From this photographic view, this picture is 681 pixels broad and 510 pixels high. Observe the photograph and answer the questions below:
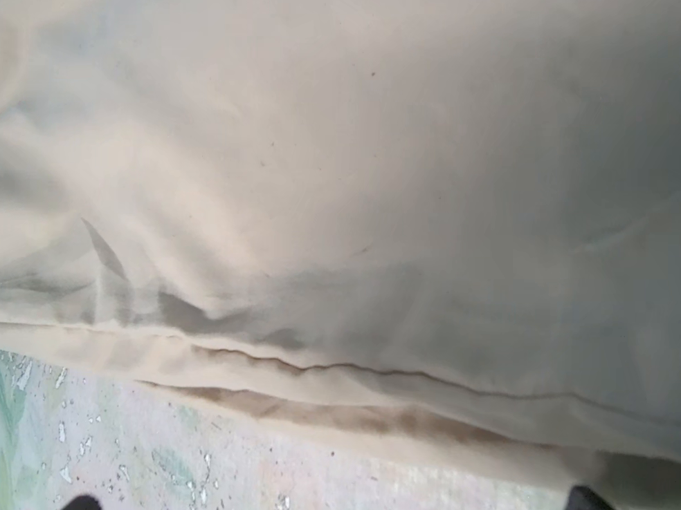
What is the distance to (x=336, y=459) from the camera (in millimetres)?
161

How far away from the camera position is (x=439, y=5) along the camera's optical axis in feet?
0.42

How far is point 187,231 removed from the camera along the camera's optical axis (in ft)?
0.63

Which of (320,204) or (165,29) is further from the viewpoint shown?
(165,29)

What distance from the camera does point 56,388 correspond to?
0.30 meters

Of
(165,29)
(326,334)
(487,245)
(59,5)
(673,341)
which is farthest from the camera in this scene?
(59,5)

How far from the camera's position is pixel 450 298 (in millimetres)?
131

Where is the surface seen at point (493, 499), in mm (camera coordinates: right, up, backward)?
(40, -61, -128)

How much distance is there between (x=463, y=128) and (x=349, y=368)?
0.07 metres

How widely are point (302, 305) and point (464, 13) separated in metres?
0.10

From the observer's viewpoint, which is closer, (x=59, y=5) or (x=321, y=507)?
(x=321, y=507)

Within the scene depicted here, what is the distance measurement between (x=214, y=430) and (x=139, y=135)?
126 millimetres

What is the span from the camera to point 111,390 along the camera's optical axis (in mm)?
253

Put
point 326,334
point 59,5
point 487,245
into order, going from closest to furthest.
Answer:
point 487,245 < point 326,334 < point 59,5

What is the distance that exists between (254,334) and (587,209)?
4.44 inches

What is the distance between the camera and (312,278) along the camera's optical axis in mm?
158

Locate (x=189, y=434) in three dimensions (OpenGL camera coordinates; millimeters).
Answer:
(-69, -76, -211)

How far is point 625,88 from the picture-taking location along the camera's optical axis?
10.6 centimetres

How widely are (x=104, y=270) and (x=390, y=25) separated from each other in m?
0.17

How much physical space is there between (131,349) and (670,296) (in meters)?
0.20

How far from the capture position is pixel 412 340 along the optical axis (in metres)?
0.14

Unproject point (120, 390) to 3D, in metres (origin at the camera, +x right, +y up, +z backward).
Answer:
(-0.118, -0.068, -0.247)

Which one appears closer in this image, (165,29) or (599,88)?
(599,88)
